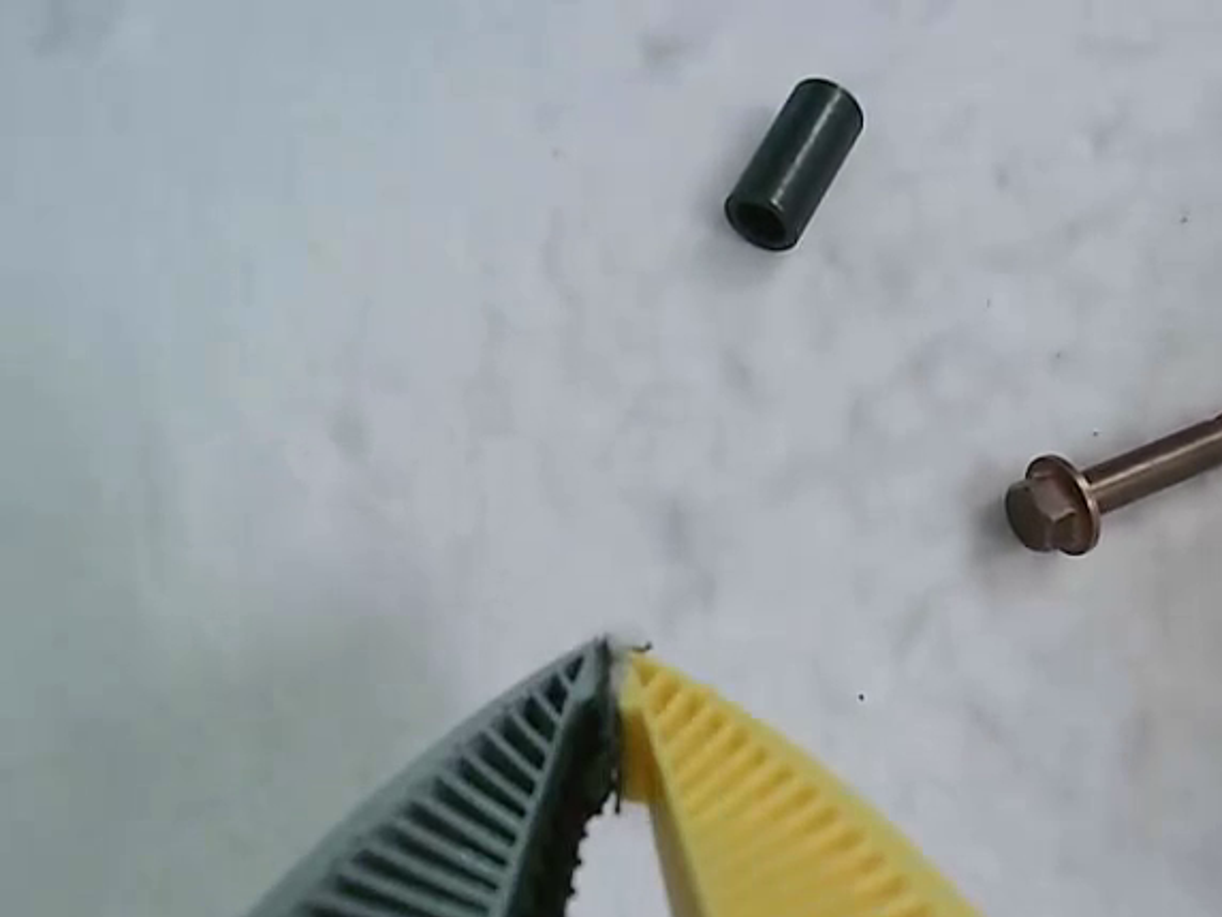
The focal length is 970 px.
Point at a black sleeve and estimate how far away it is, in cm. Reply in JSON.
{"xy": [791, 163], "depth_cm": 18.9}
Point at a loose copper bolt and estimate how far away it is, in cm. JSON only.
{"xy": [1171, 462], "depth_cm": 17.5}
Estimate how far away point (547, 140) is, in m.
0.203
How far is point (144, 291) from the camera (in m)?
0.194
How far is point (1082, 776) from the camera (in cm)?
17.5
